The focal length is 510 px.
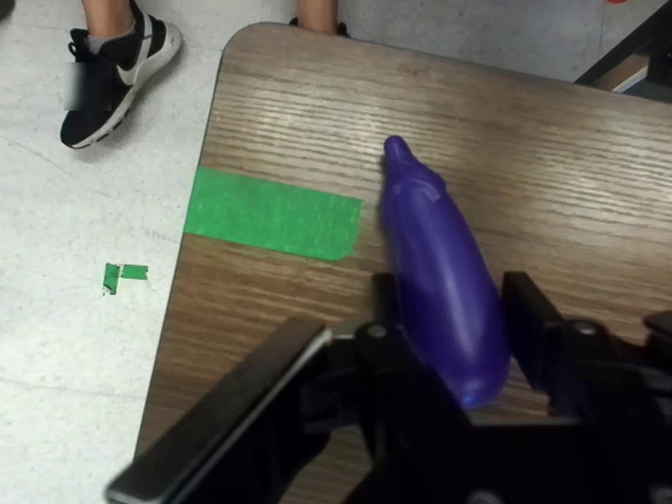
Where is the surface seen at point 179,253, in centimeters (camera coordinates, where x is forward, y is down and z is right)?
(19.3, 0.0, -5.7)

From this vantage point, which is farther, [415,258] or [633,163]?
[633,163]

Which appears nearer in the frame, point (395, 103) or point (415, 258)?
point (415, 258)

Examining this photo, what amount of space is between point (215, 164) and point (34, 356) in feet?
2.814

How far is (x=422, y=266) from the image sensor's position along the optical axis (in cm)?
15.9

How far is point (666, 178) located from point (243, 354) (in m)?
0.172

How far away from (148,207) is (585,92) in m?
0.813

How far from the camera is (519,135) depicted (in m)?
0.190

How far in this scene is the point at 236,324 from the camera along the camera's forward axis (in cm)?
19.2

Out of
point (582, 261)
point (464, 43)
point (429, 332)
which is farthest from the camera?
point (464, 43)

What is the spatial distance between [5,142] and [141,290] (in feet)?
1.111

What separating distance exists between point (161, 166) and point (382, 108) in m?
0.772

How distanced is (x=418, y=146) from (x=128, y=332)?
0.812 m

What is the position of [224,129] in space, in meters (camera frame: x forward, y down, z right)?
(0.194, -0.046, -0.041)

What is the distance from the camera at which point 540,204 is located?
189 mm

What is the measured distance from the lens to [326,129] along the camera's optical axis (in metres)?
0.192

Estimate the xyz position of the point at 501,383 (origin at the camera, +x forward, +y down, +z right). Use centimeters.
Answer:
(15.3, 4.0, 5.0)

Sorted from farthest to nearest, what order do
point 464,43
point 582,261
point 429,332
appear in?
point 464,43 → point 582,261 → point 429,332

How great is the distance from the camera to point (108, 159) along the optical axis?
2.933 ft

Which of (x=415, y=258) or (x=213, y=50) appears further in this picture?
(x=213, y=50)

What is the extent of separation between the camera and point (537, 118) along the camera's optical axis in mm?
190

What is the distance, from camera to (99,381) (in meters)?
0.885

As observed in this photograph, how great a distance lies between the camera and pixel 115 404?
0.883 metres
